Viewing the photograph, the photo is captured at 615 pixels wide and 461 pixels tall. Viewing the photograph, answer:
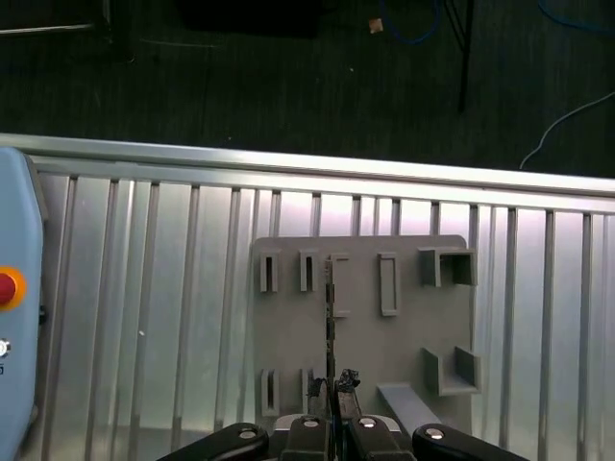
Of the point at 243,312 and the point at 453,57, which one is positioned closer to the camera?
the point at 243,312

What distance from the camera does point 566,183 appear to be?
0.384 metres

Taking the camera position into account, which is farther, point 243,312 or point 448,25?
point 448,25

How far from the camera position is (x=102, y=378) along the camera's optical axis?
358mm

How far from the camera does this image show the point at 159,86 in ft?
3.863

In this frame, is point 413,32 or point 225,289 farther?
point 413,32

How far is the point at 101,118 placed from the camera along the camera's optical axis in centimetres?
117.1

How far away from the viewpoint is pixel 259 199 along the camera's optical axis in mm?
373

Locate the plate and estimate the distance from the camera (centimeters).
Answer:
(366, 331), 36.3 centimeters

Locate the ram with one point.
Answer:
(330, 322)

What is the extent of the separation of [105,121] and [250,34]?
52.9 centimetres

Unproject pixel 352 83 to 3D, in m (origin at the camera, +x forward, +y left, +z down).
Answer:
(1.198, -0.145, -0.482)

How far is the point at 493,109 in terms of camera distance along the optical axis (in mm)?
1219

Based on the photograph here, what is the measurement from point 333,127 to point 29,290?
0.998 metres

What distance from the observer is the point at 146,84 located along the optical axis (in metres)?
1.178

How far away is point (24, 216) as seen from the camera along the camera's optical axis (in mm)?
322

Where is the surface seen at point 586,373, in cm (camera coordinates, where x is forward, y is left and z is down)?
(37.8, -28.1, 13.8)

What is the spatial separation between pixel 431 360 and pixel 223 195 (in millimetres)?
247

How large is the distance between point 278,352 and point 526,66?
133.7 centimetres
